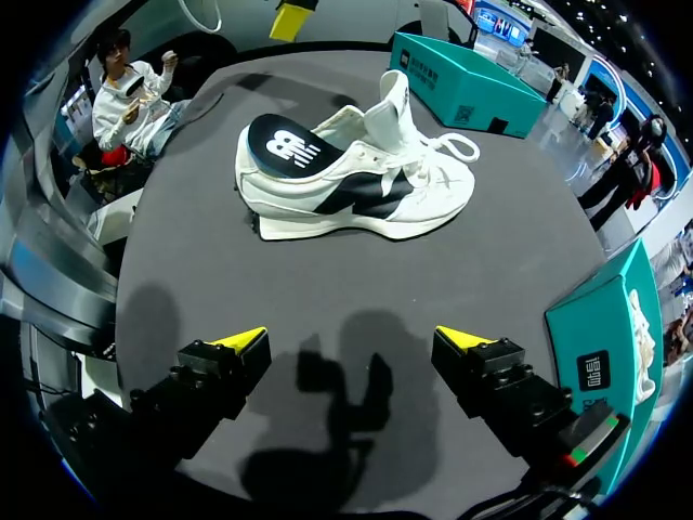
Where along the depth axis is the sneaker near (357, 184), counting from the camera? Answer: 20.5 centimeters.
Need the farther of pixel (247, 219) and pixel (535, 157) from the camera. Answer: Pixel (535, 157).
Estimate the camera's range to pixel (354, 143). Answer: 17.6 centimeters.
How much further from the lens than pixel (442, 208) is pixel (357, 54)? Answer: 38.6 centimeters.
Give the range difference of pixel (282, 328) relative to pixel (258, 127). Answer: 4.7 centimeters.
